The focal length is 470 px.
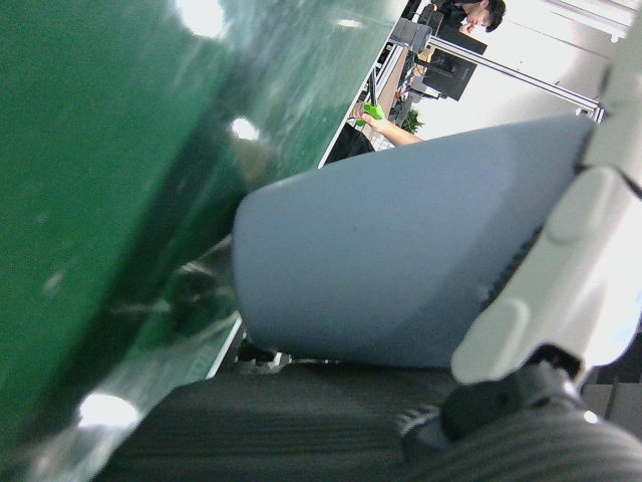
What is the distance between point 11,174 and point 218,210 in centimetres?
7.9

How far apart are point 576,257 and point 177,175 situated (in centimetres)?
8.5

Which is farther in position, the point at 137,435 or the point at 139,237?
the point at 139,237

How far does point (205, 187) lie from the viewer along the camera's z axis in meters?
0.13

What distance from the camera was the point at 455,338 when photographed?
11.0 centimetres

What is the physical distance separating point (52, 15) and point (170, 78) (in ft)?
0.10

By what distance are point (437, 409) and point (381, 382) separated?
0.74 inches

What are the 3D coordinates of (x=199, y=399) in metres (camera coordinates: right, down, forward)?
(-0.023, 0.029, 0.087)

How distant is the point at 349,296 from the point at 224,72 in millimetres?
62

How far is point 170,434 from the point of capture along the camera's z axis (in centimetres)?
7.9

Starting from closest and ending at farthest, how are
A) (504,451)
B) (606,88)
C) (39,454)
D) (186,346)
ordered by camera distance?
(504,451), (606,88), (39,454), (186,346)

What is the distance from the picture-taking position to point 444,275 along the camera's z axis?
0.346 ft

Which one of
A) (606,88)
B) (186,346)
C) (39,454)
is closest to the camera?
(606,88)

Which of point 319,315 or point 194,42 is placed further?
point 319,315

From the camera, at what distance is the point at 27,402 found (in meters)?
0.09

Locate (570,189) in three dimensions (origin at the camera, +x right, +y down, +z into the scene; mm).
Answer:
(42, -9, 79)

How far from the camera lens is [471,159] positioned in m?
0.11

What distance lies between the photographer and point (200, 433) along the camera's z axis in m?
0.08

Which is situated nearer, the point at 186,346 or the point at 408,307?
the point at 408,307

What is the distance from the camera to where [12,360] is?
0.270 feet

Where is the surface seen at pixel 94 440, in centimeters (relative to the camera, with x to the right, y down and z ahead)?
(-6.2, 5.4, 12.7)

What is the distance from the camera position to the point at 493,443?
0.06 metres

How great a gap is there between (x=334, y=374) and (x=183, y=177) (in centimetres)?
5.9
